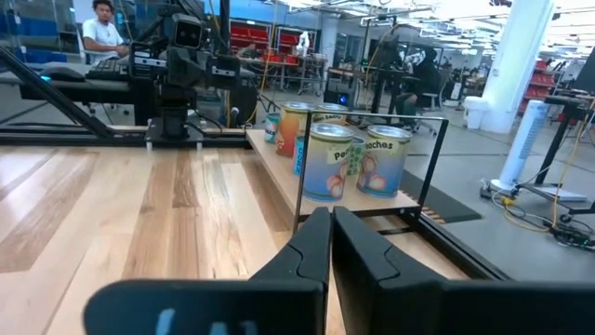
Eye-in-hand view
L/R of the silver lid located at (x=381, y=130) w.r.t. gripper ... Right.
the silver lid located at (x=381, y=130) forward offset from the fingertips along the gripper's pointing direction ... 361 mm.
